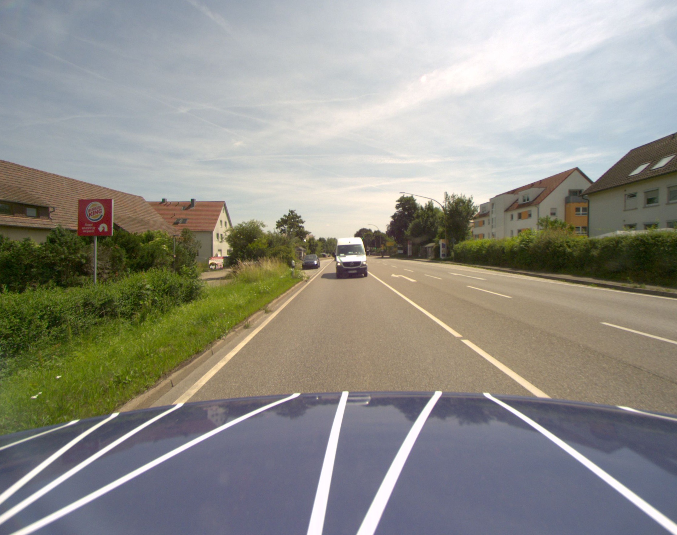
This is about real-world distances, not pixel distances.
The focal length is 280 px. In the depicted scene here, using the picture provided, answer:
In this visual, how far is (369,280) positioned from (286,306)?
7.88 metres

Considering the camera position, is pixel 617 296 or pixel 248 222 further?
pixel 248 222

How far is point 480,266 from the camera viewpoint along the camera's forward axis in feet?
78.5

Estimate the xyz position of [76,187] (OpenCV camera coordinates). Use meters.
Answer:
(-27.70, -8.54, 29.57)

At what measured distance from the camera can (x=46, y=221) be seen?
23095 millimetres

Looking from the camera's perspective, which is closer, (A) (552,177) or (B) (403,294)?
(B) (403,294)

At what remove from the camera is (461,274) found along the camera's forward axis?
707 inches

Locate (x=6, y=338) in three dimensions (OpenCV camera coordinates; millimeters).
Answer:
(-5642, 1190, 4926)

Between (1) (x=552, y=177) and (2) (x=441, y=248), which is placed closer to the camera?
(2) (x=441, y=248)

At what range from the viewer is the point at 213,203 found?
5258cm

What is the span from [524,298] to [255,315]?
27.4 feet

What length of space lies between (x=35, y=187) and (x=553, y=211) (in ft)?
199

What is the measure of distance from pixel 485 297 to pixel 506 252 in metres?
13.6

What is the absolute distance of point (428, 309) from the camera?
775 cm

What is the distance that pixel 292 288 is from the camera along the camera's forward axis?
39.2 ft

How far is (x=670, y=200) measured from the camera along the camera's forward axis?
70.0 ft

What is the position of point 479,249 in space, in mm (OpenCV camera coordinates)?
(13438, -1787, 25753)

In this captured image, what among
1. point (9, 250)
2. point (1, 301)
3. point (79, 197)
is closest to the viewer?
point (1, 301)

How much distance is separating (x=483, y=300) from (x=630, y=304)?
369 cm

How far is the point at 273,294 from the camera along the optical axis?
10285 mm

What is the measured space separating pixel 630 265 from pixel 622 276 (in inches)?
31.3

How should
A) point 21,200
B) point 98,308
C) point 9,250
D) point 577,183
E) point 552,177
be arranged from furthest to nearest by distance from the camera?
point 552,177 → point 577,183 → point 21,200 → point 9,250 → point 98,308

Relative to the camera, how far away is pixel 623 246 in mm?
10398
